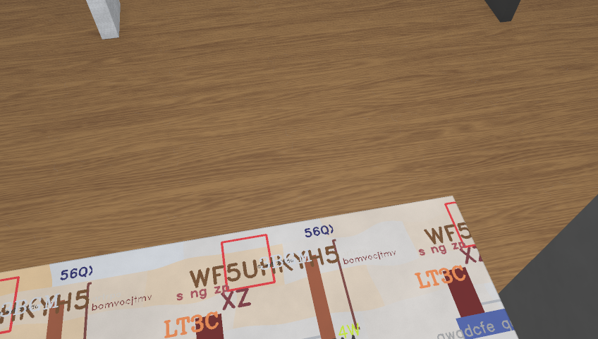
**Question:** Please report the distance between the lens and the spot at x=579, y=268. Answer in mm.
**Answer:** 724 mm

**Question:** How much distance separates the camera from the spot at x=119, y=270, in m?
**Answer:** 0.492 m

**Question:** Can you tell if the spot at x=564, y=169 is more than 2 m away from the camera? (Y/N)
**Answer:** N

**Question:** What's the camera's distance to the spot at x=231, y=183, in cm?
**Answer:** 151.4 cm

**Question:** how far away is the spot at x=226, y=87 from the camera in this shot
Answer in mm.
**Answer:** 1770 mm

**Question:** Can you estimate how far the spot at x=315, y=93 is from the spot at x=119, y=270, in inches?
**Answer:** 53.1 in

